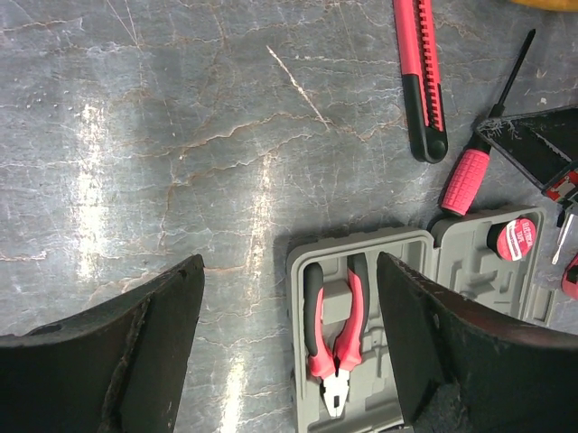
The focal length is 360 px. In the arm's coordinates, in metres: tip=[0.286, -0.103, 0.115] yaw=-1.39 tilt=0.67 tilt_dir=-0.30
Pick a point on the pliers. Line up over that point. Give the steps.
Pliers: pixel (331, 367)
Going straight down, the gripper lands at: (238, 205)
Offset right in the picture ≈ 0.066 m
Offset up in the picture ≈ -0.138 m
Picture right, in the arm's axes = (cos(yaw), sin(yaw)) = (cos(-1.39), sin(-1.39)) = (0.180, -0.984)
Picture up, in the arm's axes = (-sin(yaw), cos(yaw)) = (0.984, 0.180)
Move = offset right * picture right + offset up * picture up = 0.066 * (0.180, -0.984) + (-0.138) * (0.984, 0.180) = (-0.124, -0.090) m
Target = tip + move = (0.286, -0.103) + (-0.124, -0.090) = (0.162, -0.193) m
Length of the move = sqrt((-0.124)^2 + (-0.090)^2) = 0.153 m
Lined up already (within 0.02 m)? 0.153 >= 0.02, so no
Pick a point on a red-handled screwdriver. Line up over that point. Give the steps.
Red-handled screwdriver: pixel (468, 175)
Going straight down, the gripper lands at: (238, 205)
Offset right in the picture ≈ 0.181 m
Offset up in the picture ≈ 0.014 m
Picture right, in the arm's axes = (cos(yaw), sin(yaw)) = (cos(-1.39), sin(-1.39)) = (0.180, -0.984)
Picture up, in the arm's axes = (-sin(yaw), cos(yaw)) = (0.984, 0.180)
Move = offset right * picture right + offset up * picture up = 0.181 * (0.180, -0.984) + 0.014 * (0.984, 0.180) = (0.046, -0.176) m
Target = tip + move = (0.286, -0.103) + (0.046, -0.176) = (0.332, -0.279) m
Length of the move = sqrt(0.046^2 + (-0.176)^2) = 0.182 m
Lined up already (within 0.02 m)? 0.182 >= 0.02, so no
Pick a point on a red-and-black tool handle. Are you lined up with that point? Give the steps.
Red-and-black tool handle: pixel (348, 343)
Going straight down, the gripper lands at: (238, 205)
Offset right in the picture ≈ 0.081 m
Offset up in the picture ≈ -0.118 m
Picture right, in the arm's axes = (cos(yaw), sin(yaw)) = (cos(-1.39), sin(-1.39)) = (0.180, -0.984)
Picture up, in the arm's axes = (-sin(yaw), cos(yaw)) = (0.984, 0.180)
Move = offset right * picture right + offset up * picture up = 0.081 * (0.180, -0.984) + (-0.118) * (0.984, 0.180) = (-0.102, -0.101) m
Target = tip + move = (0.286, -0.103) + (-0.102, -0.101) = (0.184, -0.204) m
Length of the move = sqrt((-0.102)^2 + (-0.101)^2) = 0.144 m
Lined up (within 0.02 m)? 0.144 >= 0.02, so no
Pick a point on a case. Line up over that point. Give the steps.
Case: pixel (452, 254)
Going straight down, the gripper lands at: (238, 205)
Offset right in the picture ≈ 0.194 m
Offset up in the picture ≈ -0.063 m
Picture right, in the arm's axes = (cos(yaw), sin(yaw)) = (cos(-1.39), sin(-1.39)) = (0.180, -0.984)
Picture up, in the arm's axes = (-sin(yaw), cos(yaw)) = (0.984, 0.180)
Move = offset right * picture right + offset up * picture up = 0.194 * (0.180, -0.984) + (-0.063) * (0.984, 0.180) = (-0.027, -0.202) m
Target = tip + move = (0.286, -0.103) + (-0.027, -0.202) = (0.259, -0.305) m
Length of the move = sqrt((-0.027)^2 + (-0.202)^2) = 0.204 m
Lined up already (within 0.02 m)? 0.204 >= 0.02, so no
